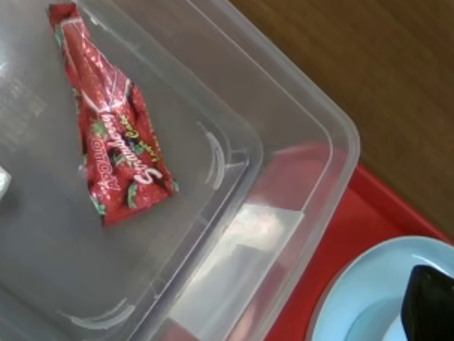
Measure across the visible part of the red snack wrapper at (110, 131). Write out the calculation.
Actual size ≈ 13.5 cm
Opposite edges: (62, 4), (141, 211)
Apparent size = sqrt((141 - 62)^2 + (211 - 4)^2) = 222 px
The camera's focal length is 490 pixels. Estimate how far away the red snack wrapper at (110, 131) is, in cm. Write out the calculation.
Depth = focal length * actual size / apparent size = 490 * 13.5 / 222 = 29.8 cm
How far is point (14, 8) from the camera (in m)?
0.303
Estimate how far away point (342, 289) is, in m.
0.338
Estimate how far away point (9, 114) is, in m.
0.291
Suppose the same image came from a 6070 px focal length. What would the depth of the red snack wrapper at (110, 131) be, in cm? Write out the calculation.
Depth = focal length * actual size / apparent size = 6070 * 13.5 / 222 = 369.1 cm
